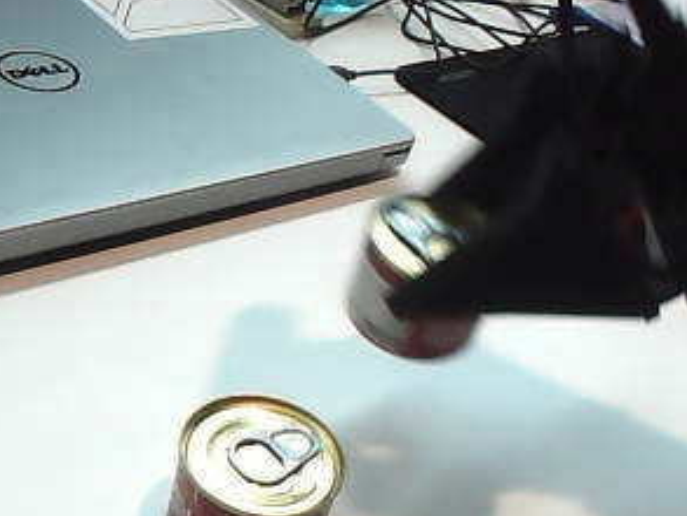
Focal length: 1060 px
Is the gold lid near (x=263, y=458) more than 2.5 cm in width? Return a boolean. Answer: True
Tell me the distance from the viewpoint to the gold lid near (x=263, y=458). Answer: 34.0 cm
